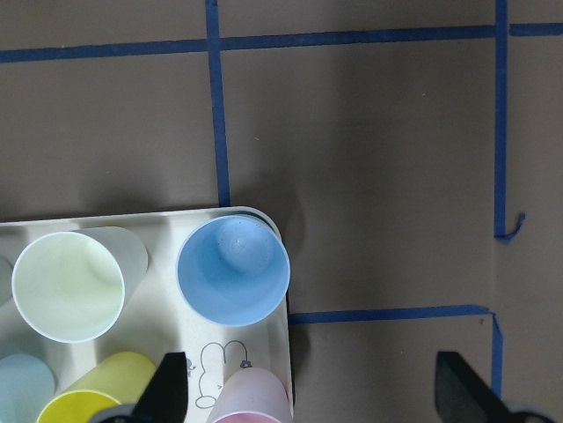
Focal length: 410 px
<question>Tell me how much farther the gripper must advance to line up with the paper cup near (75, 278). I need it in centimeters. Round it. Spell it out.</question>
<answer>sixteen centimetres</answer>
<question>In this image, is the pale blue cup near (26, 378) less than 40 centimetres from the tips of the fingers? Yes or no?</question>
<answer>yes</answer>
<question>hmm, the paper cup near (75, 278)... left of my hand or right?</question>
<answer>left</answer>
